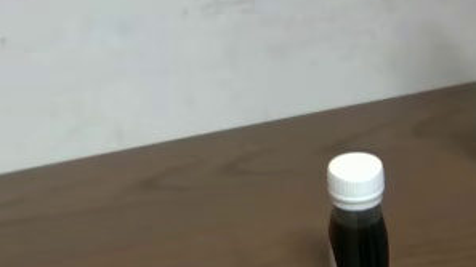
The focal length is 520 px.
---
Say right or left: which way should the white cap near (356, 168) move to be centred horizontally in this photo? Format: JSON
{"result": "left"}
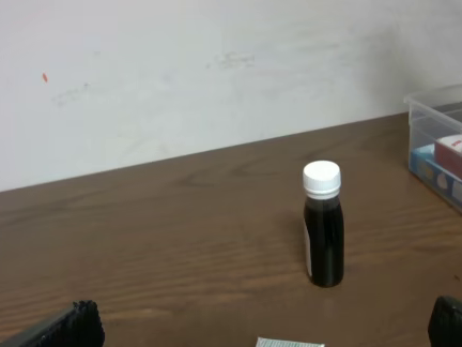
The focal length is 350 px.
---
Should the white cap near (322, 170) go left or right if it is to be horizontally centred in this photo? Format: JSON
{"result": "left"}
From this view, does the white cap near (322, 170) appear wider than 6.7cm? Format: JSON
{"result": false}
